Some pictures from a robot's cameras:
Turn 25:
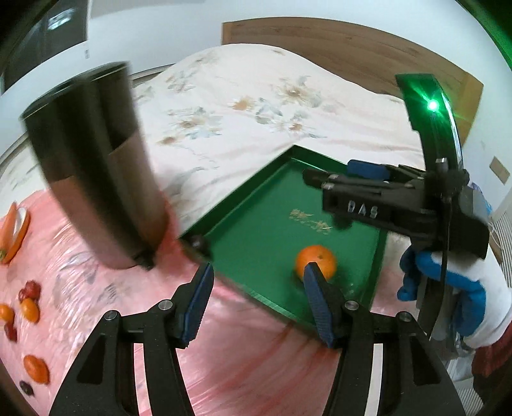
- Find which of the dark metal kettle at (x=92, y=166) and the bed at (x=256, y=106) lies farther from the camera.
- The bed is the more distant one.
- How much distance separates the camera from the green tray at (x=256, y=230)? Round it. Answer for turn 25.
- Somewhere near 0.27 m.
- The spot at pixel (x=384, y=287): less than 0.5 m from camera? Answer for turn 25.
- Yes.
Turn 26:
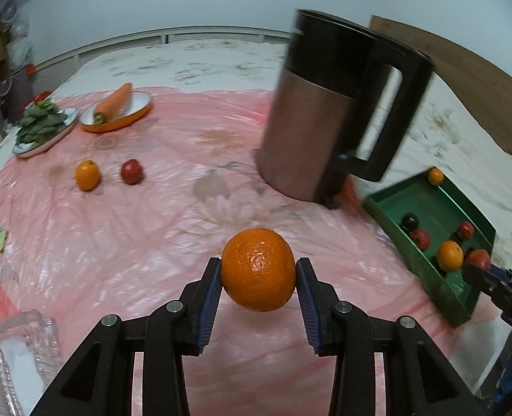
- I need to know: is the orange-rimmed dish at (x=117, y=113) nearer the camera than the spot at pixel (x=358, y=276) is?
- No.
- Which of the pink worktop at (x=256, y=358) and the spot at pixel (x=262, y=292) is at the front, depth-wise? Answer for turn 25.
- The pink worktop at (x=256, y=358), I think.
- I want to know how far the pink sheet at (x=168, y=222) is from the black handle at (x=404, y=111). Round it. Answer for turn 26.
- Around 0.26 m, point to point.
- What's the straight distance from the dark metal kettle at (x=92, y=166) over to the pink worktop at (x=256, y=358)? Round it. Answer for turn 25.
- Somewhere around 0.22 m.
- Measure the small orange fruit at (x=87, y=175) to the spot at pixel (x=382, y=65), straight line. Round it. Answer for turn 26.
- approx 0.37 m
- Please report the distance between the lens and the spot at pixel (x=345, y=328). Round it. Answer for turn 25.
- I'd estimate 0.06 m.
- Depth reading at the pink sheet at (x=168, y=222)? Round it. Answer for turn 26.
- Roughly 0.23 m.
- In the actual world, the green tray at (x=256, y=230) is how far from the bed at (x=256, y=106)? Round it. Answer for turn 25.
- ~0.46 m
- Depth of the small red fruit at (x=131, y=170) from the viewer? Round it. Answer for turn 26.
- Looks like 0.26 m.
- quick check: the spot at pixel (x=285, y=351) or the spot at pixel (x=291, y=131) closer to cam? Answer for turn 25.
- The spot at pixel (x=285, y=351) sits closer.
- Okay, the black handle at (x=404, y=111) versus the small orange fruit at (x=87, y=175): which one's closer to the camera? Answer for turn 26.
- The black handle is nearer the lens.
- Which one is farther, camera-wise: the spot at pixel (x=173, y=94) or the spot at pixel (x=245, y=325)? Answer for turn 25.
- I think the spot at pixel (x=173, y=94).
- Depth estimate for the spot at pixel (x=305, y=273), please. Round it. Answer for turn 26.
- Approximately 0.10 m.
